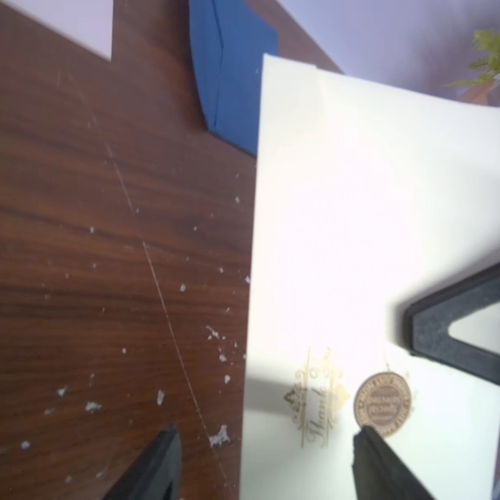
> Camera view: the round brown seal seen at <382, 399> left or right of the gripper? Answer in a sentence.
To bring the tool in line with the round brown seal seen at <382, 399>, nudge it right.
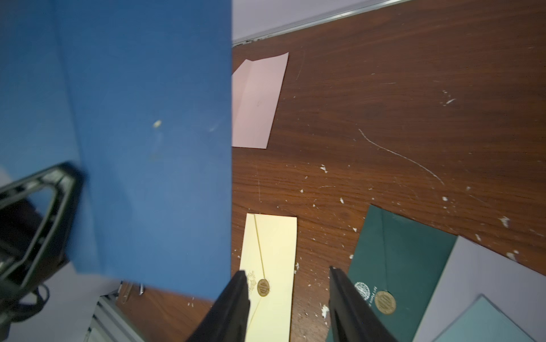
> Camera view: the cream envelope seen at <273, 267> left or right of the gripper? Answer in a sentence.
To bring the tool in line with the cream envelope seen at <273, 267>, nudge it left.
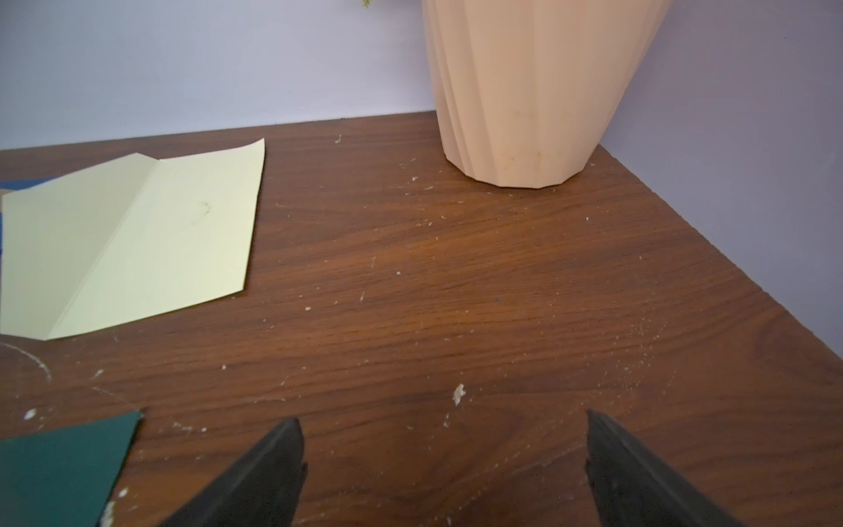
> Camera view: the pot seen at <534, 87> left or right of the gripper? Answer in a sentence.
To bring the tool in line with the pot seen at <534, 87>, nudge it right.
